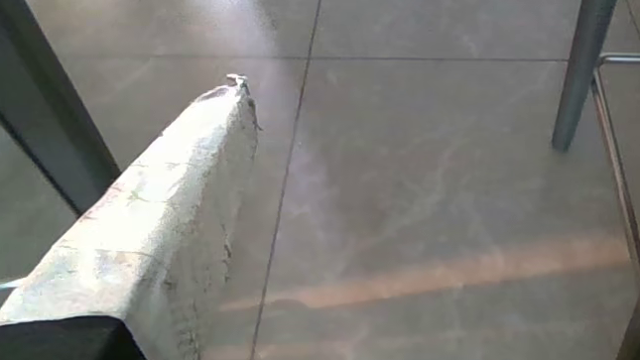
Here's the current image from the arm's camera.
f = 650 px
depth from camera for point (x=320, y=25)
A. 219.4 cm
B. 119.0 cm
B
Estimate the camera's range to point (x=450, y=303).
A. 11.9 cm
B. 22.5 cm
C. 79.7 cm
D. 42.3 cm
C
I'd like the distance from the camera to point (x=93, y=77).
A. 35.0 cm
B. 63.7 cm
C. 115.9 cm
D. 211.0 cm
C
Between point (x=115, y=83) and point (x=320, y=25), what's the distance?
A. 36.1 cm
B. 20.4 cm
A
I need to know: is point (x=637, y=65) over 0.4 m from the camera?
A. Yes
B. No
A
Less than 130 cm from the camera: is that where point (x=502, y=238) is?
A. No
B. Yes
B
